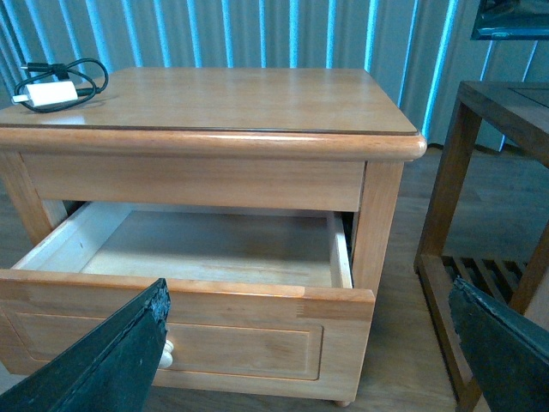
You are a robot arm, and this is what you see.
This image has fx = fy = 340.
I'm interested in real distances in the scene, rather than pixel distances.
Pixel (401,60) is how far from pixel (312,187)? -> 1.37 m
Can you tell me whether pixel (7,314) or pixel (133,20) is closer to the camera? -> pixel (7,314)
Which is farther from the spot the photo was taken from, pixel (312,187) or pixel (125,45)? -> pixel (125,45)
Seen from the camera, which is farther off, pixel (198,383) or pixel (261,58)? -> pixel (261,58)
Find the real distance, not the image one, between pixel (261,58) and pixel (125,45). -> 0.64 m
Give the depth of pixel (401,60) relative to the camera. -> 1.47 m
